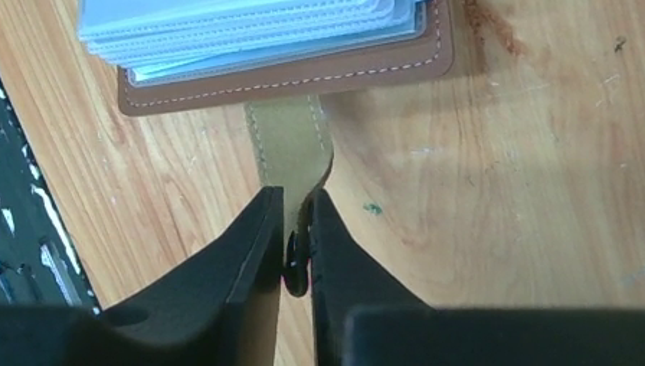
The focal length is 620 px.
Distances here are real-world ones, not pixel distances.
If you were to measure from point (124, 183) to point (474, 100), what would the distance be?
145mm

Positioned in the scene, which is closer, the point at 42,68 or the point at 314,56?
the point at 314,56

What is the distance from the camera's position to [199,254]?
103mm

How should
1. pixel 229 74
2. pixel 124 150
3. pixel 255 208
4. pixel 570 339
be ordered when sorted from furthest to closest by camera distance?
pixel 124 150 > pixel 229 74 > pixel 255 208 > pixel 570 339

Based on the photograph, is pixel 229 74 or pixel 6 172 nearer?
pixel 229 74

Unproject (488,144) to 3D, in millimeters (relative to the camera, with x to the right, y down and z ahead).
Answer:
(44, -10, 164)

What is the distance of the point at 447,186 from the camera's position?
17.5 cm

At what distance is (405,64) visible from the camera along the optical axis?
139mm

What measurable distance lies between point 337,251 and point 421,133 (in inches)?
3.02

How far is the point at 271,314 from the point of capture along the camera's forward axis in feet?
0.399

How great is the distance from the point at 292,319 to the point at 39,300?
156 mm

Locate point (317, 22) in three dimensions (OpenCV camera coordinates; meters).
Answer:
(-0.001, -0.036, 0.135)

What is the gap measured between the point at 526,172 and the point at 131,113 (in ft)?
0.364

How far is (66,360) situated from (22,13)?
232 millimetres

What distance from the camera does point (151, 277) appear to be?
0.260m

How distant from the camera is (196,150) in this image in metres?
0.216

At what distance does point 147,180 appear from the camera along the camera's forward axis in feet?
0.773

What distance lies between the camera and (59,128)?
24.8cm

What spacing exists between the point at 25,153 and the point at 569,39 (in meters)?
0.226

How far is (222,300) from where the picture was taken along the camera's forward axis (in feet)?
0.272

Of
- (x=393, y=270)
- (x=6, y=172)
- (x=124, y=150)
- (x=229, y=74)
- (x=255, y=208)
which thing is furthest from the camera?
(x=6, y=172)

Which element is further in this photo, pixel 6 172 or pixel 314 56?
pixel 6 172

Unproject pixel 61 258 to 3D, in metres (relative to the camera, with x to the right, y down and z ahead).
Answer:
(-0.120, 0.034, 0.288)
